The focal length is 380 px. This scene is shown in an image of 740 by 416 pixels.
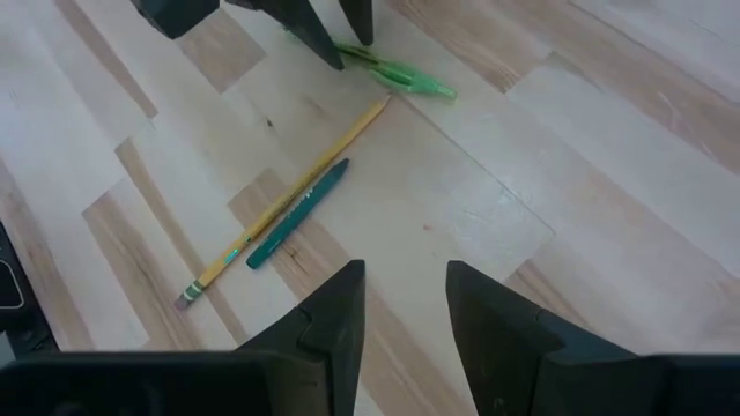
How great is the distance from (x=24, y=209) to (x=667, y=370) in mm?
379

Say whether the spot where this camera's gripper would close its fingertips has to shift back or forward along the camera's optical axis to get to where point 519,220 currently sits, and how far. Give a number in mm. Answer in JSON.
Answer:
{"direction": "forward", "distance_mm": 103}

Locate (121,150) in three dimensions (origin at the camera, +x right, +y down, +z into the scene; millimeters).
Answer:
(-186, -45, 278)

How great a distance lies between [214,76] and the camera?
28.1 cm

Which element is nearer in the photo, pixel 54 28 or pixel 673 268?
pixel 673 268

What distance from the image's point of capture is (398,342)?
0.21 m

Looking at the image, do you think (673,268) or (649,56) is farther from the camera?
(649,56)

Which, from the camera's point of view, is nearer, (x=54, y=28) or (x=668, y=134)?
(x=668, y=134)

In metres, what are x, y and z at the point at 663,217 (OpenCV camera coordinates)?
(0.156, 0.004, 0.199)

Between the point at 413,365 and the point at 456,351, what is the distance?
0.02m

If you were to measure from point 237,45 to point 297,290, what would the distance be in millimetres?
193

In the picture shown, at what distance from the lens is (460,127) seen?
0.23 m

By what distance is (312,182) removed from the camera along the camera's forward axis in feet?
0.80

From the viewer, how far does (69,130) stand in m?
0.29

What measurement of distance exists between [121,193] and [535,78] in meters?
0.29

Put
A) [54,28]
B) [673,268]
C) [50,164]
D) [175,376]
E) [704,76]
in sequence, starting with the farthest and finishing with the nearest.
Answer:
[54,28] > [50,164] > [704,76] > [673,268] > [175,376]

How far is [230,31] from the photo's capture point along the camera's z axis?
0.29m

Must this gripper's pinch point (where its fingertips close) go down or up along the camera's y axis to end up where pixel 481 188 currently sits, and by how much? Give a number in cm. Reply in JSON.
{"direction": "up", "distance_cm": 3.1}

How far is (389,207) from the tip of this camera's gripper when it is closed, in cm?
12.1

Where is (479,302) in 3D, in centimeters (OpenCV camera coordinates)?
(2.3, 2.0, 8.1)

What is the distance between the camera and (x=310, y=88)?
263 mm

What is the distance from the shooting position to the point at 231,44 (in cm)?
28.7

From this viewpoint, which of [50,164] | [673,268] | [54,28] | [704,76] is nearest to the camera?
[673,268]

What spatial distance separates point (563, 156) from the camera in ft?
0.71

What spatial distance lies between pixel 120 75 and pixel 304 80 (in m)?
0.16

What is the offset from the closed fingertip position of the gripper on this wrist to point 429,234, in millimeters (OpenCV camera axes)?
(23, -5, 110)

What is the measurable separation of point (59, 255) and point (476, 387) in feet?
0.99
